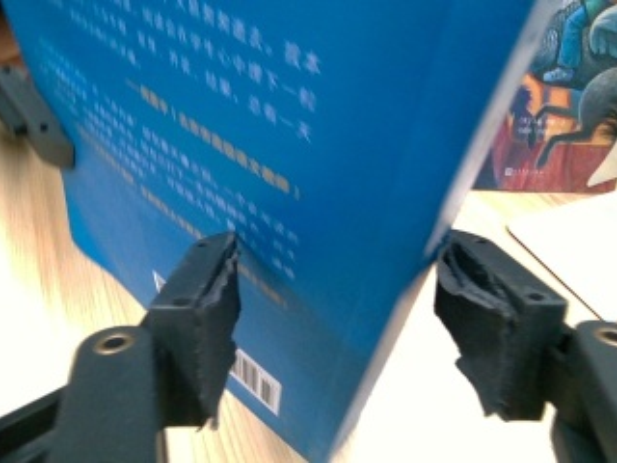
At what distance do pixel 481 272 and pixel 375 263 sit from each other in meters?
0.02

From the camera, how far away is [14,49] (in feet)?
0.69

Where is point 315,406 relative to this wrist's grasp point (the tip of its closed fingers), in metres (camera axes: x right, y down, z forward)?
(-0.006, 0.047, 0.016)

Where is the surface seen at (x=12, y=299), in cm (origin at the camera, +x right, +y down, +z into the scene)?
(-14.0, 3.2, 19.5)

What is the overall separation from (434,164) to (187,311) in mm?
45

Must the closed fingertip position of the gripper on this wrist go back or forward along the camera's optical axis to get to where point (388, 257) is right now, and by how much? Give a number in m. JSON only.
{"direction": "back", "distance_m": 0.035}

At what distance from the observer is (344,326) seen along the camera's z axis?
9.3 cm

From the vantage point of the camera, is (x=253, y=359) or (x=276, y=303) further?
(x=253, y=359)

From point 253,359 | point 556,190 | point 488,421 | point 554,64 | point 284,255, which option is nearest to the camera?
point 284,255

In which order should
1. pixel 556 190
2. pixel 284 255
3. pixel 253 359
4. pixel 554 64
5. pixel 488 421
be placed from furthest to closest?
pixel 556 190 > pixel 554 64 > pixel 488 421 > pixel 253 359 > pixel 284 255

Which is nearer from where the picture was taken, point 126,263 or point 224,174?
point 224,174

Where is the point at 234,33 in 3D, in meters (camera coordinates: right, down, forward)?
(-0.014, -0.036, 0.076)

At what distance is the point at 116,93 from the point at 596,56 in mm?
294

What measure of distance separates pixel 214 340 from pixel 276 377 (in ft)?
0.23

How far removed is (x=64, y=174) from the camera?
0.650 feet

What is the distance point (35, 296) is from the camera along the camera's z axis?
0.651ft

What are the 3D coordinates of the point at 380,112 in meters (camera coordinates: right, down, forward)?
(0.011, -0.018, 0.065)

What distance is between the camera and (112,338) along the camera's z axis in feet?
0.21

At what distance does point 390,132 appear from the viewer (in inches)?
2.59

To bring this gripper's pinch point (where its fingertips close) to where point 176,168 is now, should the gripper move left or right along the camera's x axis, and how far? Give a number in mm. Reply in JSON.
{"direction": "left", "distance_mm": 45}

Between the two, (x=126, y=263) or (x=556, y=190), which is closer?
(x=126, y=263)

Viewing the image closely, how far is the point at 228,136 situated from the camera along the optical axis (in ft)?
0.30

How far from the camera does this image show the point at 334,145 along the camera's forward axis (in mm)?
74

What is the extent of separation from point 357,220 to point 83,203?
0.17m

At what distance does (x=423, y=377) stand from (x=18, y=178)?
261mm

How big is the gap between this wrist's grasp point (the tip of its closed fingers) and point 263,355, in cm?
4.8

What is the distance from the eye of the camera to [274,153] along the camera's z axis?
0.274 feet
